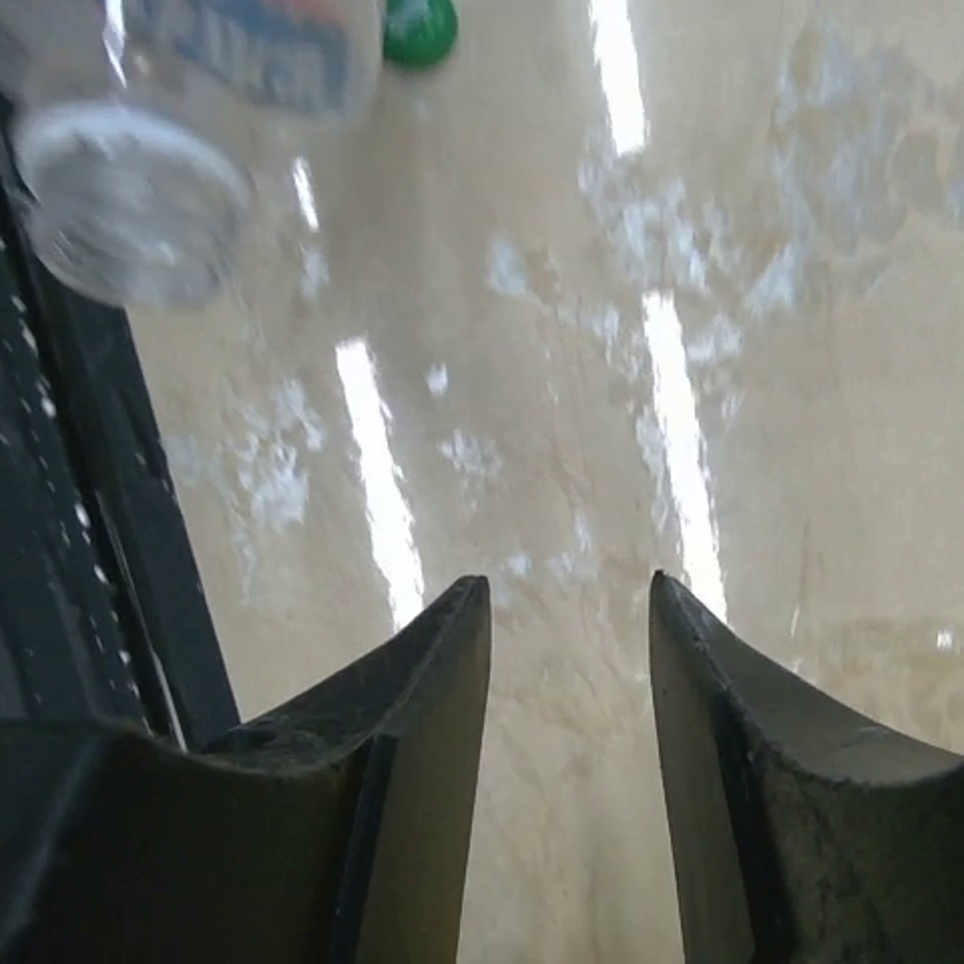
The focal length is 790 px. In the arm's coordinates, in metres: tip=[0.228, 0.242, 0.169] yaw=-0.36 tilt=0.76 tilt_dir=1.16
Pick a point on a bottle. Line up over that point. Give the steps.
Bottle: at (159, 105)
Where the gripper would land: (551, 491)
Gap right in the picture: about -0.058 m
Gap up in the picture: about 0.077 m
Picture right, in the arm's axes = (cos(yaw), sin(yaw)) = (cos(-0.36), sin(-0.36)) = (0.936, -0.352)
Picture up, in the arm's axes = (-sin(yaw), cos(yaw)) = (0.352, 0.936)
Move = gap right * picture right + gap up * picture up = -0.058 * (0.936, -0.352) + 0.077 * (0.352, 0.936) = (-0.027, 0.092) m
New position = tip + move = (0.228, 0.242) + (-0.027, 0.092) = (0.201, 0.334) m
Distance to move = sqrt((-0.027)^2 + 0.092^2) = 0.096 m
Already lined up (within 0.02 m)? 0.096 >= 0.02, so no
